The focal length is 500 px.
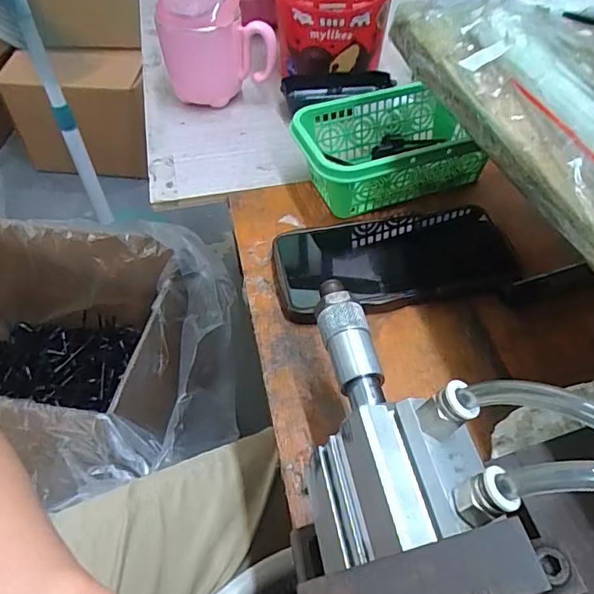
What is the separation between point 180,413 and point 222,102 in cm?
33.1

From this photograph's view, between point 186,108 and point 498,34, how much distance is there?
33.1 cm

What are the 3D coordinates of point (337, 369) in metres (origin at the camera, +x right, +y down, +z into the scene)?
(0.019, 0.033, 0.230)

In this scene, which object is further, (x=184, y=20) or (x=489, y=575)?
(x=184, y=20)

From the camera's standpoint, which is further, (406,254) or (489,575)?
(406,254)

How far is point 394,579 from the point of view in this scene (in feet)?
0.488

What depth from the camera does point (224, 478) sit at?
0.438 metres

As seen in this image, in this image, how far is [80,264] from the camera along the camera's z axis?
82.7 centimetres

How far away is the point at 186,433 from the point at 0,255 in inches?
20.30

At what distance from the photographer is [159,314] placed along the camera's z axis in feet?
2.230

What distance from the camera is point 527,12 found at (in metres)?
0.282

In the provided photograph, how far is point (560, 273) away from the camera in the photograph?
33.6cm

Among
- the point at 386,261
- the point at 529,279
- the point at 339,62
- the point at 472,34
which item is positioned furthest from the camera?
the point at 339,62

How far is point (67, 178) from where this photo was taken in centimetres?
161.2

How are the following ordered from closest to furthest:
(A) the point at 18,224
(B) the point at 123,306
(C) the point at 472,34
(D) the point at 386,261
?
(C) the point at 472,34 → (D) the point at 386,261 → (A) the point at 18,224 → (B) the point at 123,306

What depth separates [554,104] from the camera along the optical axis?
22.6cm

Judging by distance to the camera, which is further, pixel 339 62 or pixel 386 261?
pixel 339 62

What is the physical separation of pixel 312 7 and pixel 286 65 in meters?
0.071

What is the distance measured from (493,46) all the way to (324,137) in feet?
0.569

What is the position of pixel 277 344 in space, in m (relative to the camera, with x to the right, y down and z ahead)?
(-0.013, 0.030, 0.322)

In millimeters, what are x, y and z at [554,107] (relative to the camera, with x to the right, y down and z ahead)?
(118, -87, 226)

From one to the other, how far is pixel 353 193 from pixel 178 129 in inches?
8.37

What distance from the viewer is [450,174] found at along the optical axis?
1.298 ft
